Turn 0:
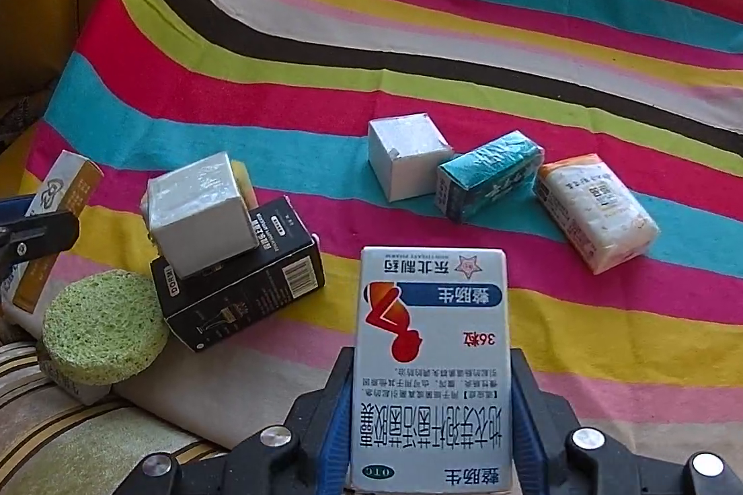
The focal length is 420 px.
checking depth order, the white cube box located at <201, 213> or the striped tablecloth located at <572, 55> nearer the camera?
white cube box
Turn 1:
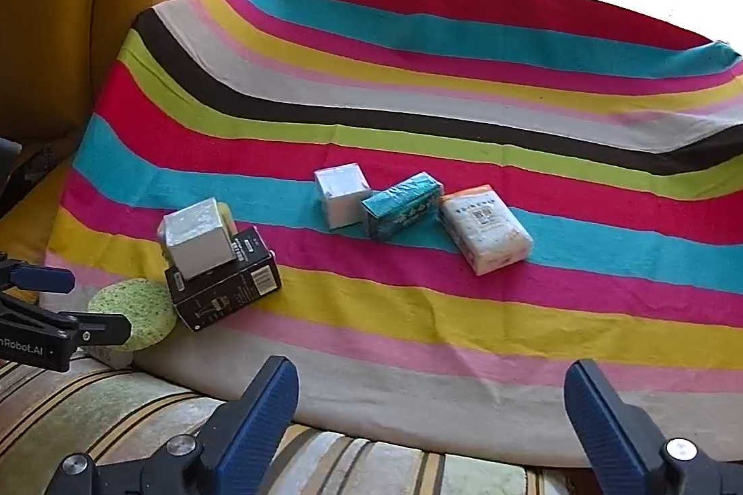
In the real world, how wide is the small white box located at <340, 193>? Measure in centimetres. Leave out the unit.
4.3
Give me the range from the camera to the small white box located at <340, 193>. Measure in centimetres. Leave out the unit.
33.7
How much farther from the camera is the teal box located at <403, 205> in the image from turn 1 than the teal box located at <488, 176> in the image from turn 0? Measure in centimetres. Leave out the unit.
10.4
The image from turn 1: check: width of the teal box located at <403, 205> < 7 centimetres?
yep
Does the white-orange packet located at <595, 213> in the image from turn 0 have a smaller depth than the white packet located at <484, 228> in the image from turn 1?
yep
